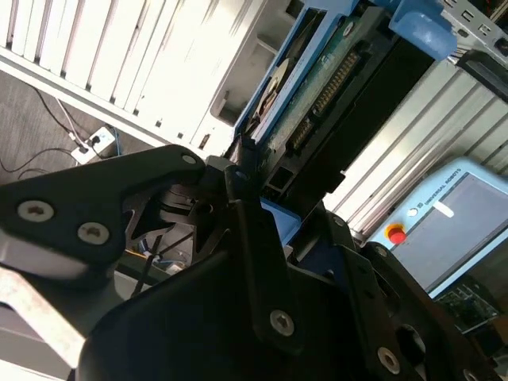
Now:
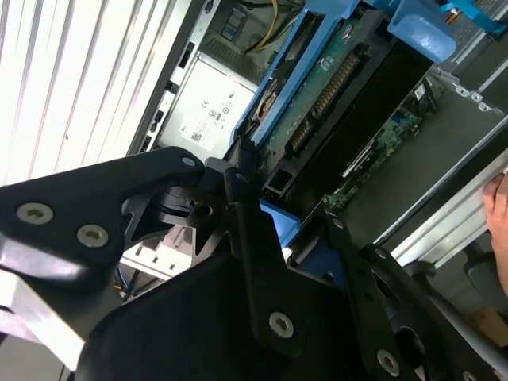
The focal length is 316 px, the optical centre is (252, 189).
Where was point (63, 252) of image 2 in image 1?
on the gripper
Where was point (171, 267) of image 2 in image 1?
hidden
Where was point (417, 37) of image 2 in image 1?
moved
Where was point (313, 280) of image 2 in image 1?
on the gripper
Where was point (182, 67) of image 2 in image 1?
out of view
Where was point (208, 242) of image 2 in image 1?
on the gripper
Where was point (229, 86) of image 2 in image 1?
out of view
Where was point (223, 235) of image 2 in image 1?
on the gripper
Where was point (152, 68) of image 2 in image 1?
out of view
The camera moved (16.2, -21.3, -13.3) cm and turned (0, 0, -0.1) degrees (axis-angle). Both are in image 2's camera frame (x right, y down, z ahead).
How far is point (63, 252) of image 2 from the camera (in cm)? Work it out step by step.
In image 1: it moves with the camera, so can't triangulate
Depth ≈ 6.2 cm
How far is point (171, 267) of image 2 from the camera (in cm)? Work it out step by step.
In image 1: hidden, so can't triangulate
Depth ≈ 70.1 cm
